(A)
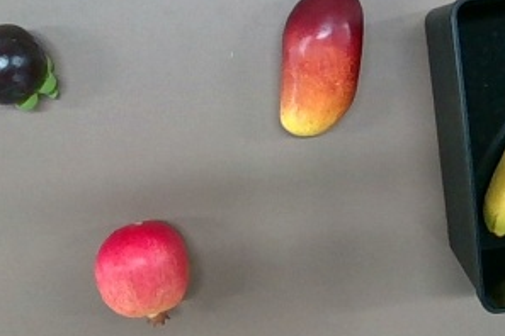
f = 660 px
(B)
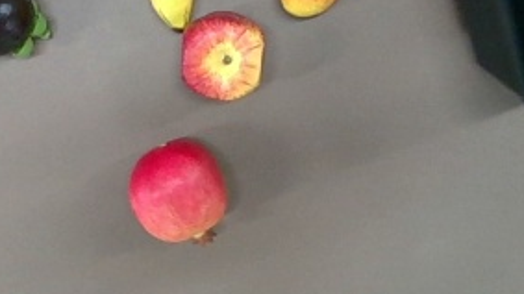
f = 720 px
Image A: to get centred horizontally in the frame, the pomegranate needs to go right.
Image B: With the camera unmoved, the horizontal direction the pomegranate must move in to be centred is right.
